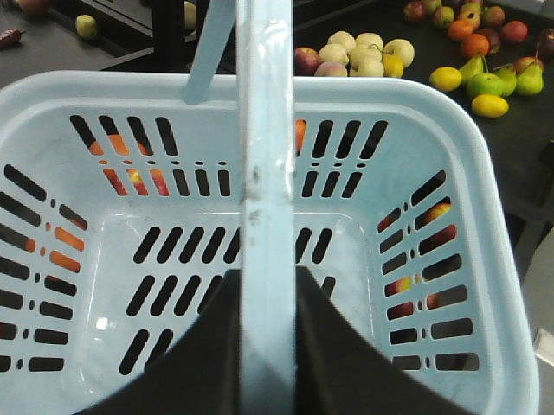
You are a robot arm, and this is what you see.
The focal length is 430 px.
Q1. Could you estimate how far the spot at [411, 238] is from the camera?
[A] 0.585 m [B] 0.292 m
A1. [B] 0.292 m

Q2. From where this photo was taken, how far away is the spot at [127, 234]?
[A] 1.545 m [B] 0.353 m [C] 0.739 m [D] 0.169 m
A2. [B] 0.353 m

Q3. Measure the straight-line distance from the spot at [457, 213] to the spot at [304, 66].
[A] 0.528 m [B] 0.924 m [C] 0.302 m
A3. [B] 0.924 m

